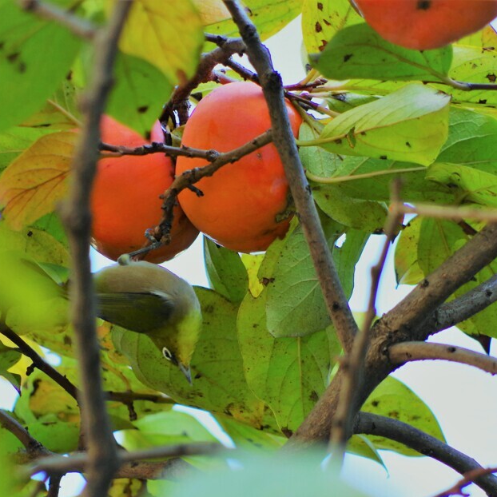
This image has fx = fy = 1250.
the ripe persimmon at [240, 181] measured width	5.4 centimetres
the ripe persimmon at [240, 181] length estimate	8.7 centimetres
distance from camera to the small green bird at [152, 308]	60.9 centimetres
